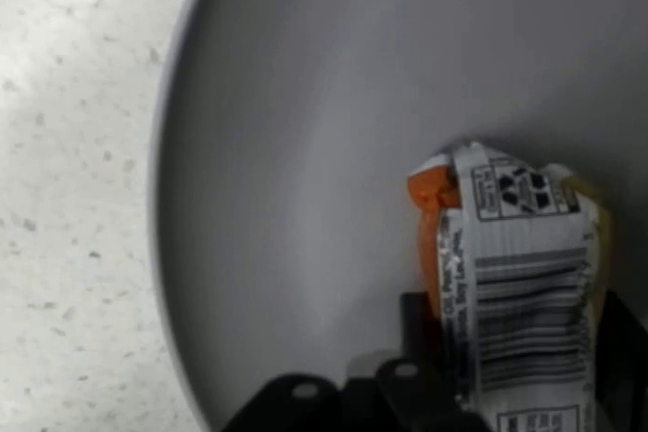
Query: Where would the barcode land, bottom or top, once the image is given a quarter-turn counterclockwise?
Result: top
Query: Because of the barcode, which side of the frame is the risky lane, right or left?
Result: right
